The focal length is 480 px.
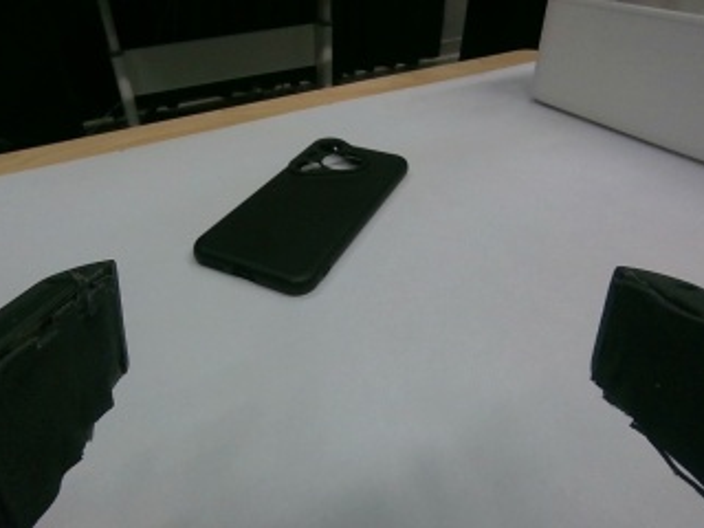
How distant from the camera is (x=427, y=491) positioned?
0.557 ft

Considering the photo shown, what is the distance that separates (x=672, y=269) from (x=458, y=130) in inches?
8.10

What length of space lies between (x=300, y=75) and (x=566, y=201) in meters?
1.955

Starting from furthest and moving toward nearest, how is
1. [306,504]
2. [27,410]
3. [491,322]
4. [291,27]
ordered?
1. [291,27]
2. [491,322]
3. [306,504]
4. [27,410]

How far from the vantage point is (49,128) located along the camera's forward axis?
4.958ft

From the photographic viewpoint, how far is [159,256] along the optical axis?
0.881ft

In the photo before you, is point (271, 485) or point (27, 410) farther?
point (271, 485)

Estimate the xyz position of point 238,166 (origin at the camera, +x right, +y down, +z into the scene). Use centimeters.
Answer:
(-8.7, -7.5, 36.0)

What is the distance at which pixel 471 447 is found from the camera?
7.27 inches

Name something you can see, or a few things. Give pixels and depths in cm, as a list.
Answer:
- black case [302, 216]: 28.9 cm

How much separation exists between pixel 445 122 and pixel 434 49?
2482mm

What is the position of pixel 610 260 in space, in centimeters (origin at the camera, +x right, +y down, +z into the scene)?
(14.5, -0.2, 28.1)

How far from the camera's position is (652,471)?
0.181 meters

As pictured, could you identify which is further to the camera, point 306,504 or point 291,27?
point 291,27

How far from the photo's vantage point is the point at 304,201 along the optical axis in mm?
303

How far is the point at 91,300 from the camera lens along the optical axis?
74mm

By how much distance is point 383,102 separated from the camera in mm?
477

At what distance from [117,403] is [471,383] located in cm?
14.9
